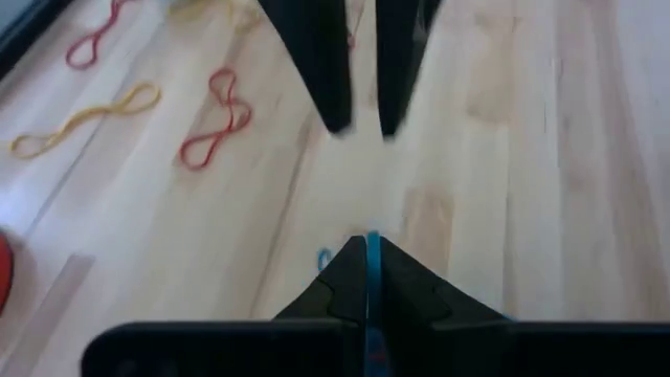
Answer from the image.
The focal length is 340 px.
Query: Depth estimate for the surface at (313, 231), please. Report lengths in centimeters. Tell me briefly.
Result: 28.7 cm from the camera.
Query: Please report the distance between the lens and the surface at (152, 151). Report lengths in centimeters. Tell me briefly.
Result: Estimated at 32.5 cm.
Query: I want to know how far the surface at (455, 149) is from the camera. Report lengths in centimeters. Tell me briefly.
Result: Its depth is about 32.0 cm.
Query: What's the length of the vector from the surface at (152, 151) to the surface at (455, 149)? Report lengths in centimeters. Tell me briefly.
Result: Around 29.0 cm, point to point.
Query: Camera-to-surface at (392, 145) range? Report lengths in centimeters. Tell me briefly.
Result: Maybe 32.3 cm.
